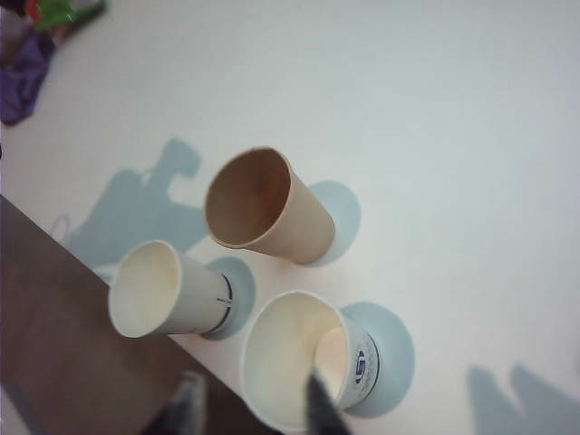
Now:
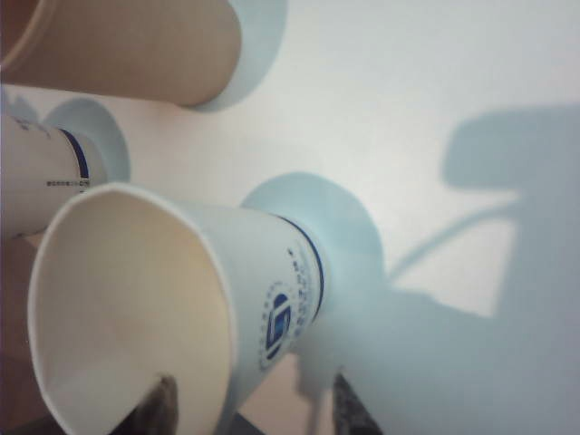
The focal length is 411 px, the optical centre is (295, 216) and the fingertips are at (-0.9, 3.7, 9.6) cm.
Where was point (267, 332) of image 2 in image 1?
[357, 366]
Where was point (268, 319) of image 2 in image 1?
[357, 359]
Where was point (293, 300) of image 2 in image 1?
[366, 359]
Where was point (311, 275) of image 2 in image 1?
[373, 354]
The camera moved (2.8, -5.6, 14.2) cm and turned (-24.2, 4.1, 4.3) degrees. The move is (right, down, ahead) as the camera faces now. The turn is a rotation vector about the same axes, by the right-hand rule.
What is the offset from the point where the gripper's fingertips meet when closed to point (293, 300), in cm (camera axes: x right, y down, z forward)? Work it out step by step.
Same point in image 1: (366, 359)
Lens distortion: small
Corrected for the turn = (366, 359) rotated by (24.2, -4.1, -4.3) degrees = (336, 175)
Disparity in y = 175 - 300 = -125 px
Pixels from centre = 175 - 216 = -41 px
Depth = (focal length × move down - pixels from centre × move ahead) / disparity = (411 × (-5.6) - (-41) × 14.2) / (-125) = (-2301.6 - (-582.2)) / (-125) = -1719.4 / (-125) = 13.8 cm
Right of the camera = (x - centre x) × depth / focal length = (293 - 295) × 13.8 / 411 = -0.1 cm
Down from the camera = (y - centre y) × depth / focal length = (300 - 216) × 13.8 / 411 = 2.8 cm
Offset = (right, down, depth) - fingertips = (-0.1, 2.8, 13.8) - (-0.9, 3.7, 9.6) = (0.8, -0.9, 4.2) cm
Between the fingers? no
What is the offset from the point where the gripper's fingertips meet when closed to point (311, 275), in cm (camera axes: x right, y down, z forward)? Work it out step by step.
Same point in image 1: (373, 354)
Lens distortion: small
Corrected for the turn = (373, 354) rotated by (24.2, -4.1, -4.3) degrees = (343, 170)
Disparity in y = 170 - 275 = -105 px
Pixels from centre = 170 - 216 = -46 px
Depth = (focal length × move down - pixels from centre × move ahead) / disparity = (411 × (-5.6) - (-46) × 14.2) / (-105) = (-2301.6 - (-653.2)) / (-105) = -1648.4 / (-105) = 15.7 cm
Right of the camera = (x - centre x) × depth / focal length = (311 - 295) × 15.7 / 411 = 0.6 cm
Down from the camera = (y - centre y) × depth / focal length = (275 - 216) × 15.7 / 411 = 2.3 cm
Offset = (right, down, depth) - fingertips = (0.6, 2.3, 15.7) - (-0.9, 3.7, 9.6) = (1.5, -1.4, 6.1) cm
Between the fingers? no
